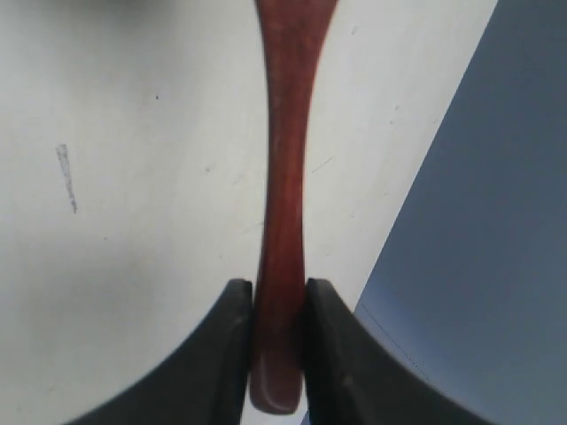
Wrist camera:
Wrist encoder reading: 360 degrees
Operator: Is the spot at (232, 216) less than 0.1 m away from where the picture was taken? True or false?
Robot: false
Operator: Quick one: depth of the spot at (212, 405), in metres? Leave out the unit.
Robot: 0.063
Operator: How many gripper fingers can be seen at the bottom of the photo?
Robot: Two gripper fingers can be seen.
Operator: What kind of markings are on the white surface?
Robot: The white surface has small dark scuffs and specks on it.
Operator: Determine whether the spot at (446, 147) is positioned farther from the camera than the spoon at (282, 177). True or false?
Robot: true
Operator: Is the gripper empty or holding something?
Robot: The gripper is holding something.
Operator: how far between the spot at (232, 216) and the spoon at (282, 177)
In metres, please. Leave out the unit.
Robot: 0.198
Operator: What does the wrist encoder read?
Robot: The wrist encoder reads 360 degrees.
